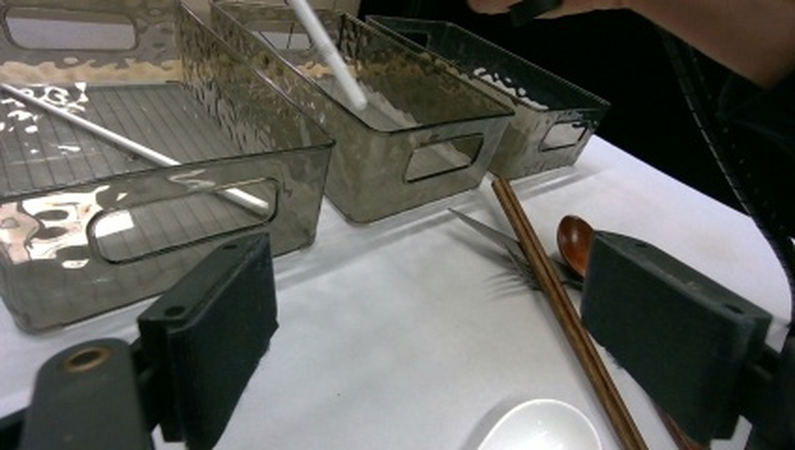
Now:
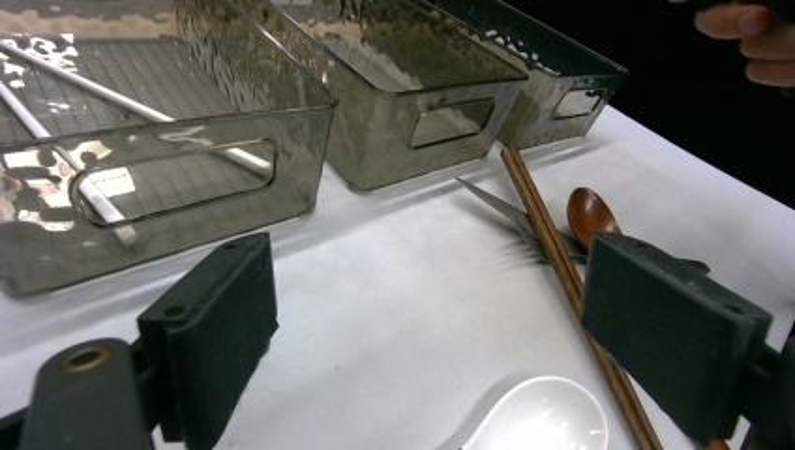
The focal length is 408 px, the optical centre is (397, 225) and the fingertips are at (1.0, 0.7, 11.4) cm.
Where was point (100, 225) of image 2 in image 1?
[113, 262]
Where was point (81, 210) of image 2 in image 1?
[96, 248]
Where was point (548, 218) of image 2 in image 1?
[539, 245]
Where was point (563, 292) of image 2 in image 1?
[555, 318]
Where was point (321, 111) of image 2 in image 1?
[320, 150]
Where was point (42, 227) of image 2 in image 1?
[57, 265]
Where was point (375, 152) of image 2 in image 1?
[371, 187]
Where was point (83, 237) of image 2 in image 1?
[96, 273]
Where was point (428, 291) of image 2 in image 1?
[425, 319]
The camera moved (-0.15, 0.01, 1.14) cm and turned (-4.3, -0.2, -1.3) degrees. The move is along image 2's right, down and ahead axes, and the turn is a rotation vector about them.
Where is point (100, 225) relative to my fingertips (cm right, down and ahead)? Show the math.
Match in image 1: (113, 262)
Lens distortion: small
With the camera's turn undone = (113, 262) rotated by (4.3, 0.2, 1.3) degrees = (116, 225)
Disparity in x = 116 - 100 = 16 px
Pixels from centre = 116 - 397 = -281 px
Depth = (focal length * move right - pixels from centre * move ahead) / disparity = (408 * (-0.15) - (-281) * 1.14) / 16 = (-61.2 - (-320.34)) / 16 = 259.14 / 16 = 16.2 cm
Right of the camera = (x - centre x) * depth / focal length = (100 - 397) * 16.2 / 408 = -11.8 cm
Down from the camera = (y - centre y) * depth / focal length = (225 - 225) * 16.2 / 408 = 0.0 cm
From the fingertips = (right, down, depth) - fingertips = (-11.8, 0.0, 16.2) - (1.0, 0.7, 11.4) = (-12.8, -0.7, 4.8) cm
Is that point where the fingertips would close? no
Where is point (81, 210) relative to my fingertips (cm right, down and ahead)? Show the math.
Match in image 1: (96, 248)
Lens distortion: small
With the camera's turn undone = (96, 248) rotated by (4.3, 0.2, 1.3) degrees = (98, 211)
Disparity in x = 98 - 81 = 17 px
Pixels from centre = 98 - 397 = -299 px
Depth = (focal length * move right - pixels from centre * move ahead) / disparity = (408 * (-0.15) - (-299) * 1.14) / 17 = (-61.2 - (-340.86)) / 17 = 279.66 / 17 = 16.5 cm
Right of the camera = (x - centre x) * depth / focal length = (81 - 397) * 16.5 / 408 = -12.8 cm
Down from the camera = (y - centre y) * depth / focal length = (210 - 225) * 16.5 / 408 = -0.6 cm
From the fingertips = (right, down, depth) - fingertips = (-12.8, -0.6, 16.5) - (1.0, 0.7, 11.4) = (-13.8, -1.3, 5.1) cm
Is that point where the fingertips would close? no
